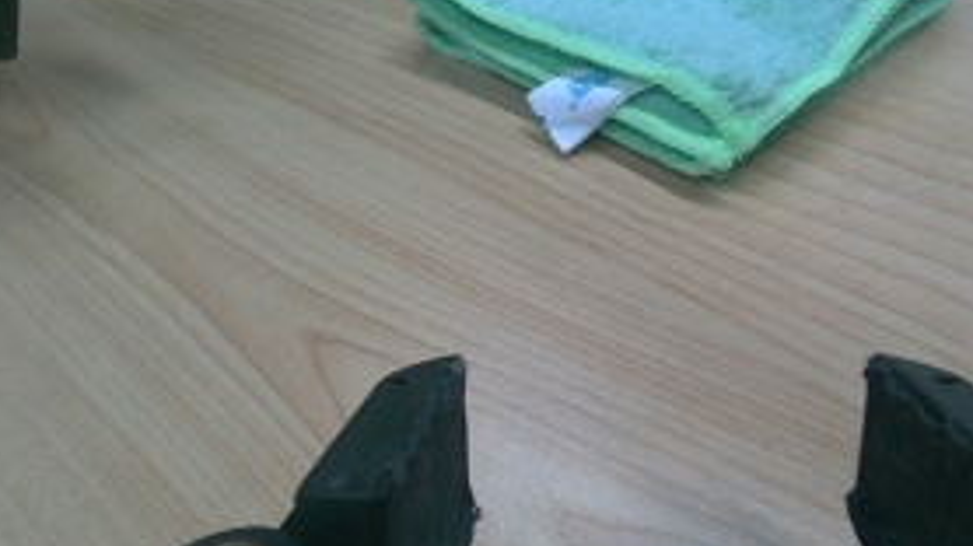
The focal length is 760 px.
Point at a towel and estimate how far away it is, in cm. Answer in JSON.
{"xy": [740, 26], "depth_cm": 19.8}
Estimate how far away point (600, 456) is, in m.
0.138
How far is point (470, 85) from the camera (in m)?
0.226
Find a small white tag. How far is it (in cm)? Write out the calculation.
Position in the image: (572, 103)
Opposite edges: (544, 125), (617, 77)
Apparent size = sqrt((617 - 544)^2 + (125 - 77)^2) = 87 px
Real size: about 2.2 cm
Depth = focal length * real size / apparent size = 760 * 2.2 / 87 = 19.2 cm
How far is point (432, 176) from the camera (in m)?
0.198
